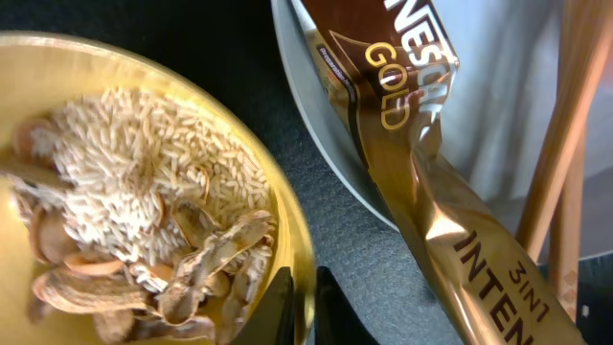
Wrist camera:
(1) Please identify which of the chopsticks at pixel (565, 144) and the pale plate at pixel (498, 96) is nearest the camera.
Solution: chopsticks
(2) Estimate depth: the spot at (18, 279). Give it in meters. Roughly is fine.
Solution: 0.11
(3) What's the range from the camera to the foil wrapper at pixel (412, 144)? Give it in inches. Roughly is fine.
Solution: 3
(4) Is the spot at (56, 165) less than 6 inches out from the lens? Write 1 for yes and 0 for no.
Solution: 1
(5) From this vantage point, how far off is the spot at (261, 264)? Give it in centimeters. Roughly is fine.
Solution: 11
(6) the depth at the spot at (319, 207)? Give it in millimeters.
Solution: 128
